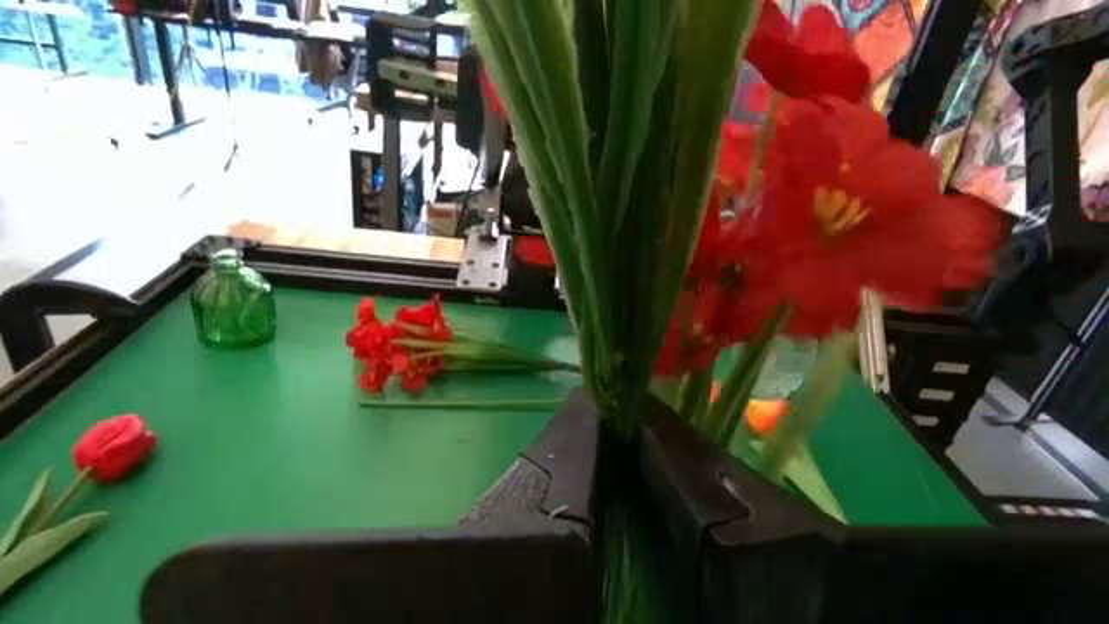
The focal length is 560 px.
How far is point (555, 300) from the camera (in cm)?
64.2
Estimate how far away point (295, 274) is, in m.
0.613
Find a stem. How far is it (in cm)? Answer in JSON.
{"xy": [78, 482], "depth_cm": 34.6}
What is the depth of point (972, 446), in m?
1.952
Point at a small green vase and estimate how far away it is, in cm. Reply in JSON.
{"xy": [233, 292], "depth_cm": 49.0}
